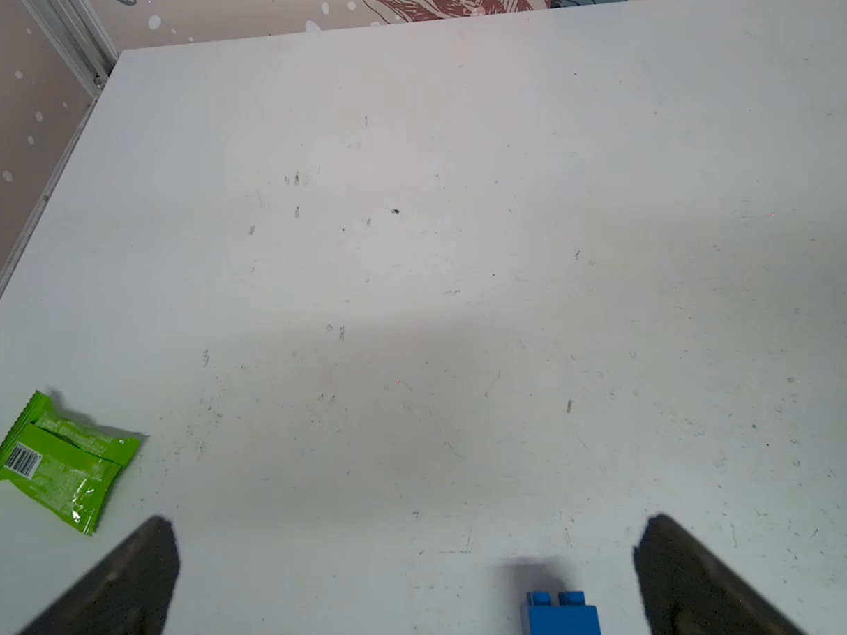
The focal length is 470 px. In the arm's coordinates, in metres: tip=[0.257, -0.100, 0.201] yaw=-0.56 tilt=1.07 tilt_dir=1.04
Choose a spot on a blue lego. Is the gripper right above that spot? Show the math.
Blue lego: pixel (561, 631)
Going straight down, the gripper lands at: (425, 587)
Offset right in the image ≈ 0.062 m
Offset up in the image ≈ -0.018 m
Image right, in the arm's axes = (cos(yaw), sin(yaw)) = (cos(-0.56), sin(-0.56)) = (0.847, -0.531)
Image up, in the arm's axes = (-sin(yaw), cos(yaw)) = (0.531, 0.847)
Move = offset right × image right + offset up × image up = 0.062 × (0.847, -0.531) + (-0.018) × (0.531, 0.847) = (0.043, -0.048) m
Goal = tip + move = (0.257, -0.100) + (0.043, -0.048) = (0.300, -0.148) m
Length of the move = √(0.043² + (-0.048)²) = 0.064 m
Lined up (within 0.02 m)? 0.064 ≥ 0.02, so no
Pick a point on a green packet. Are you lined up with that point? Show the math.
Green packet: pixel (64, 462)
Going straight down, the gripper lands at: (425, 587)
Offset right in the image ≈ -0.221 m
Offset up in the image ≈ 0.062 m
Image right, in the arm's axes = (cos(yaw), sin(yaw)) = (cos(-0.56), sin(-0.56)) = (0.847, -0.531)
Image up, in the arm's axes = (-sin(yaw), cos(yaw)) = (0.531, 0.847)
Move = offset right × image right + offset up × image up = -0.221 × (0.847, -0.531) + 0.062 × (0.531, 0.847) = (-0.154, 0.170) m
Goal = tip + move = (0.257, -0.100) + (-0.154, 0.170) = (0.103, 0.070) m
Length of the move = √((-0.154)² + 0.170²) = 0.229 m
Lined up (within 0.02 m)? 0.229 ≥ 0.02, so no
